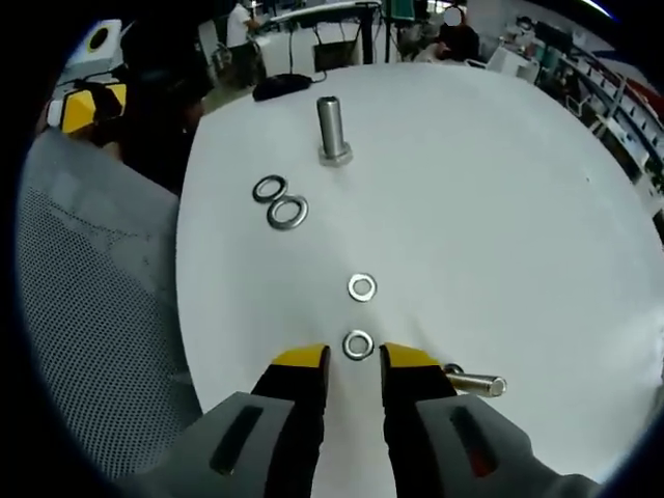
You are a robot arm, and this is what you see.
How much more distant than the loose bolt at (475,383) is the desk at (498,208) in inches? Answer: 4.0
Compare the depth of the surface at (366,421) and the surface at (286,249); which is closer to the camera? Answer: surface at (366,421)
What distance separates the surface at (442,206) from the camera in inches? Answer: 6.8
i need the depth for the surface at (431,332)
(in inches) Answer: 5.0
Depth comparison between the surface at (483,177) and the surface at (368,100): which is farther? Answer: surface at (368,100)
